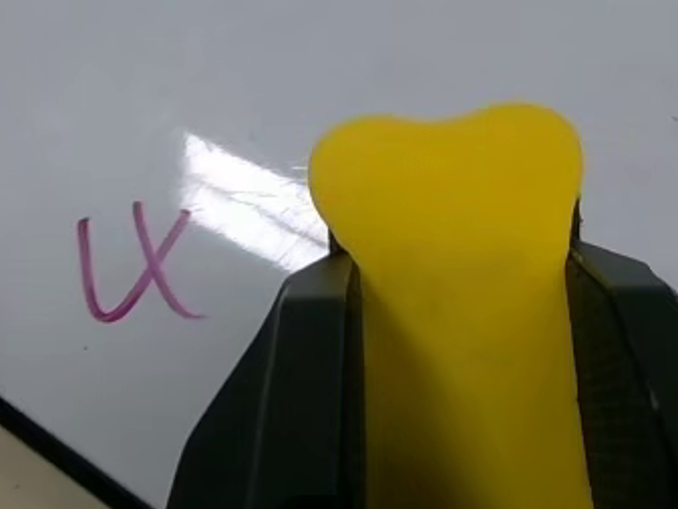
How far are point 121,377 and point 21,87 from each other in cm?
7.7

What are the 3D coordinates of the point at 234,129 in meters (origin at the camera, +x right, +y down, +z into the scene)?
(-0.022, -0.027, 0.172)

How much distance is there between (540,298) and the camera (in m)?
0.091

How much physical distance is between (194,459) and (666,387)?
0.040m

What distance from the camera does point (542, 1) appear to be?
6.41 inches

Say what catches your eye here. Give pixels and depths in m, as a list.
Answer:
- red squiggle [133,262]: 0.169 m

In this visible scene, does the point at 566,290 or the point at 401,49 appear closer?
the point at 566,290

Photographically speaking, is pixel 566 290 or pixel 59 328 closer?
pixel 566 290

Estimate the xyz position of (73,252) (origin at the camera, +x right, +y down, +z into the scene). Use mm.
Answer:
(-57, -1, 174)

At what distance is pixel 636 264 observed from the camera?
3.47 inches

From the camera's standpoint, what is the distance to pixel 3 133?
0.188 m

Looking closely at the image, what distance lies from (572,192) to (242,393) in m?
0.048

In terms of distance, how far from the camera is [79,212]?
0.578 ft

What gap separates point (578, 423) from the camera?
8.7 centimetres

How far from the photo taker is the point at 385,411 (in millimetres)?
90

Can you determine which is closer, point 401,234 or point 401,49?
point 401,234

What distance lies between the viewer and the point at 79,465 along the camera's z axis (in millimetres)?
160

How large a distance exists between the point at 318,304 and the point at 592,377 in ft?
0.097
